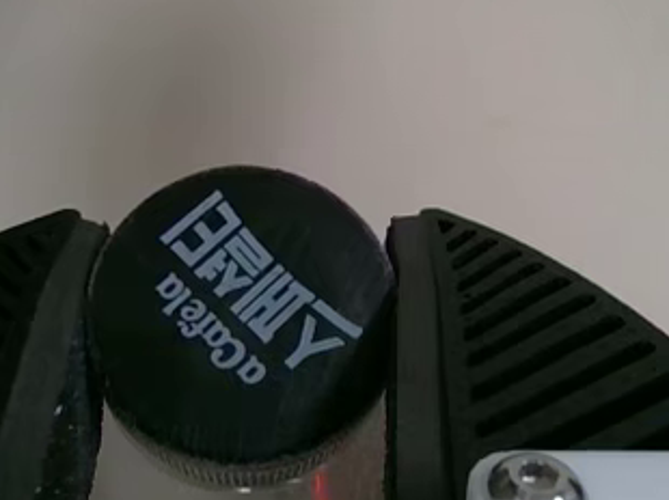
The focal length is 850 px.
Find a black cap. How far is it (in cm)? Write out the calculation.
Pixel: (240, 292)
Edges: (241, 167), (241, 466)
Size in the image = 466 − 167 = 299 px
Real size ≈ 3.9 cm
Distance from the camera = focal length × real size / size in the image = 850 × 3.9 / 299 = 11.1 cm
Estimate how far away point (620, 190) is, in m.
0.27
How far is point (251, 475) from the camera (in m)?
0.10
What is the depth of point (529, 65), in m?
0.29
